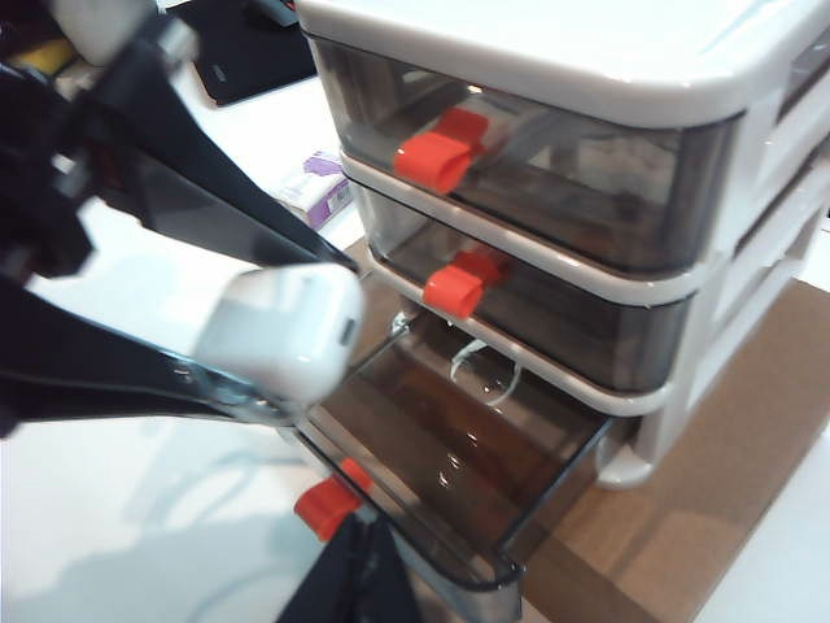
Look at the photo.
Input: Can you see if the drawer at (612, 194) is left of the fingertips?
Output: no
Input: Distance from the jaw tips to the drawer at (612, 194) along the approach axis (cm)? Roughly is fine.
Output: 7 centimeters
Input: How much do I need to move up or down, in my own frame, to center the gripper on the drawer at (612, 194) (cm)? Roughly is fine.
Output: 3 centimeters up
